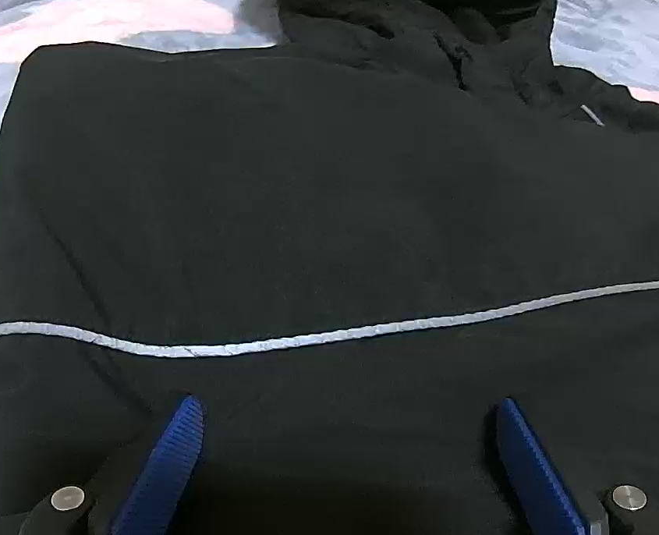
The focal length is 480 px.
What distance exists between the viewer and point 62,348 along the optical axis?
112 mm

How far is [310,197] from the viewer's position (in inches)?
5.87

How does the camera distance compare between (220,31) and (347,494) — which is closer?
(347,494)

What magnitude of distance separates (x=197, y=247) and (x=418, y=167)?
3.12 inches

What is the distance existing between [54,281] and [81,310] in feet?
0.04

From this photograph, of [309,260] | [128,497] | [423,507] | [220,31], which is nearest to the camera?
[128,497]

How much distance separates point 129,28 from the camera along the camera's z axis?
0.35 metres

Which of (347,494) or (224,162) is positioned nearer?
(347,494)

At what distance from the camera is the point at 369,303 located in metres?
0.13

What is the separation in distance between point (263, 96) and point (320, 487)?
136 mm

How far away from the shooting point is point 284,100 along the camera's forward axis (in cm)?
17.1

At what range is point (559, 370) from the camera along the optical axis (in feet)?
0.40

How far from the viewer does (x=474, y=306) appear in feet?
0.44

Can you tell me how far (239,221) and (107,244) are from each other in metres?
0.04

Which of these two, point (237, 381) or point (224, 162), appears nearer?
point (237, 381)

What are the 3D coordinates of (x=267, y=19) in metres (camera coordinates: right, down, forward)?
(-0.059, -0.224, 0.392)

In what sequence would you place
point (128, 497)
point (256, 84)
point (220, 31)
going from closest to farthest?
point (128, 497), point (256, 84), point (220, 31)

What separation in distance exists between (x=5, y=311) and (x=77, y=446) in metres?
0.05

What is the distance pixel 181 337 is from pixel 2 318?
5.5 centimetres

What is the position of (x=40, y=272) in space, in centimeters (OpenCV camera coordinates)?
(-8.5, 0.1, 12.3)

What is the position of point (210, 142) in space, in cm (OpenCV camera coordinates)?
(-4.0, -4.2, 15.6)

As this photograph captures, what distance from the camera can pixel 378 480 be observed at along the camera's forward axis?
100mm

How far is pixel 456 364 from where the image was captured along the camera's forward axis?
0.12 metres
